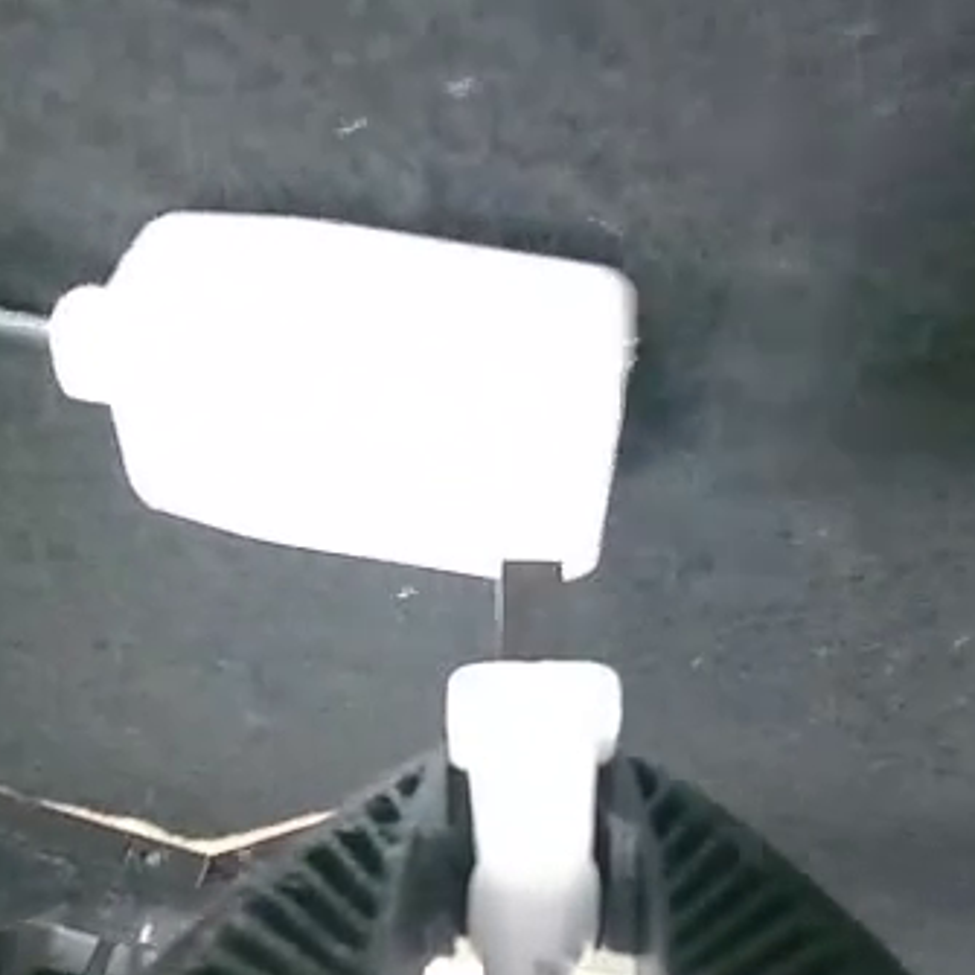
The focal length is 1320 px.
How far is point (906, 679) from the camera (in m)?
0.178
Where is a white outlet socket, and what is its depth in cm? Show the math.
Location: (368, 391)
Edges: (128, 483), (172, 213)
Apparent span = sqrt((172 - 128)**2 + (483 - 213)**2) = 274 px
Physical span ~ 2.8 cm
Depth = focal length * physical span / apparent span = 1320 * 2.8 / 274 = 13.5 cm
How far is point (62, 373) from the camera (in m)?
0.139
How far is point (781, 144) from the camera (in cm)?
12.1
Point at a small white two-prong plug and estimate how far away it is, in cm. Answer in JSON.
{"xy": [531, 723], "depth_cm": 12.0}
